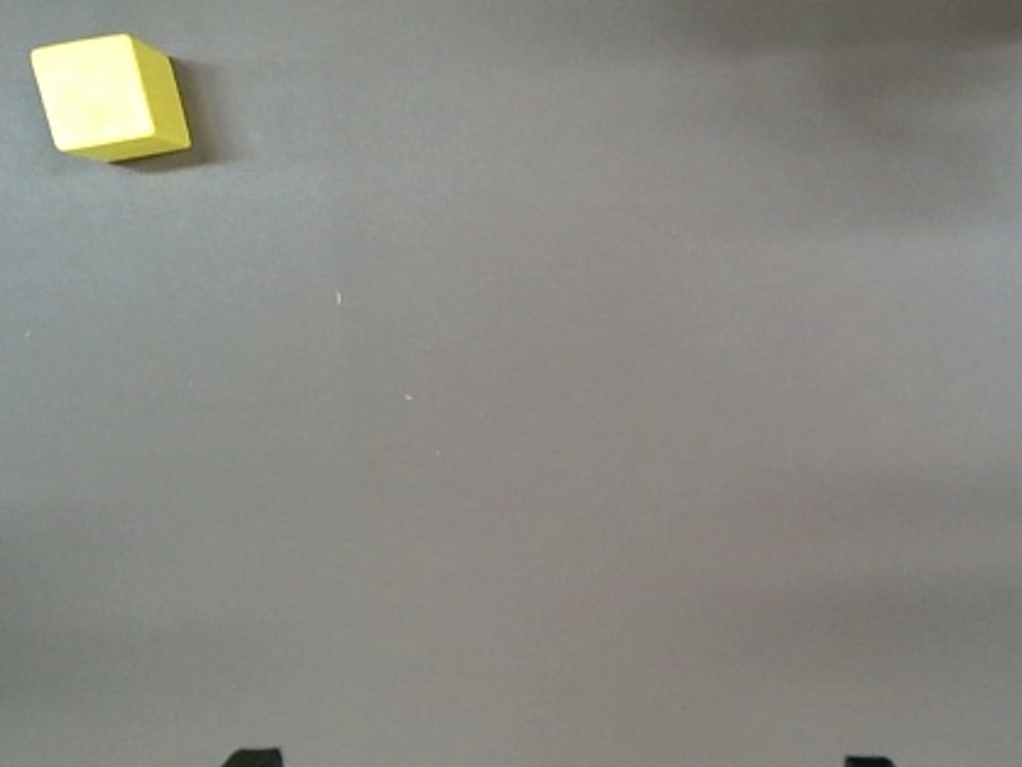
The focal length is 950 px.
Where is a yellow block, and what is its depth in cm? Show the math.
Location: (109, 89)
Edge pixels: (99, 38), (121, 159)
Apparent span = √((121 − 99)² + (159 − 38)²) = 123 px
Actual span ≈ 5.7 cm
Distance = focal length × actual span ÷ apparent span = 950 × 5.7 ÷ 123 = 44.0 cm
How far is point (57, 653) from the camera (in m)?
0.561
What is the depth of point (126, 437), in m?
0.541
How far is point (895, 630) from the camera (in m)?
0.596
